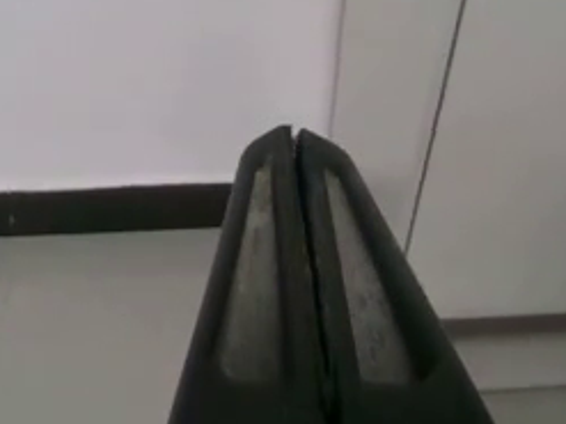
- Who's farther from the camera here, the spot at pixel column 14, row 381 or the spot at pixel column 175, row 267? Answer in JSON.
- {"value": "spot at pixel column 175, row 267"}
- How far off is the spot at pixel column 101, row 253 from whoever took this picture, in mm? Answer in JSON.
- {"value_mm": 629}
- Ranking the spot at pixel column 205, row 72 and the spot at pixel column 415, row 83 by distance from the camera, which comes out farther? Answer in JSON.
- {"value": "spot at pixel column 205, row 72"}
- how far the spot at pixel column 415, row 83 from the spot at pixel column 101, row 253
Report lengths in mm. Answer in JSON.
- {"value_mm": 355}
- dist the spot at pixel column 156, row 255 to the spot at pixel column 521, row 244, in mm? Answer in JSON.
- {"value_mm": 308}
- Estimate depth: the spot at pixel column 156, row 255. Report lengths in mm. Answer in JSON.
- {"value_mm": 633}
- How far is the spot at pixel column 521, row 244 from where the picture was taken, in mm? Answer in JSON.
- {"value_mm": 454}
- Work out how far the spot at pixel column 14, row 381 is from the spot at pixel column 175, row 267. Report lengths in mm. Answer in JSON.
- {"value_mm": 158}
